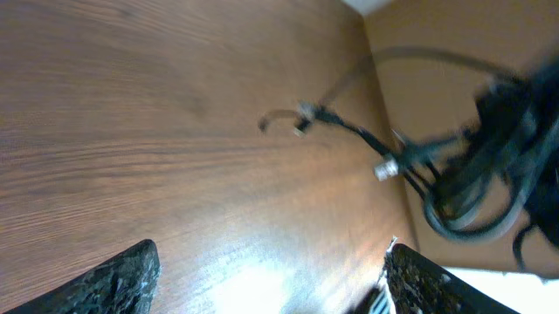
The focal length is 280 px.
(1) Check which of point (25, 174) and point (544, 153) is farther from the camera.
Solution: Point (25, 174)
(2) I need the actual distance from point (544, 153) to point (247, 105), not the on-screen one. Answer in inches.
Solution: 13.4 inches
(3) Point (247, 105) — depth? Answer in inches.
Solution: 16.7 inches
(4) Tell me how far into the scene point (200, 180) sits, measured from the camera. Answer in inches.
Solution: 13.3 inches
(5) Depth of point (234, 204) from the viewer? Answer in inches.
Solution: 14.5 inches
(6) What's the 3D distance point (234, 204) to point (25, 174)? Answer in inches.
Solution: 8.3 inches
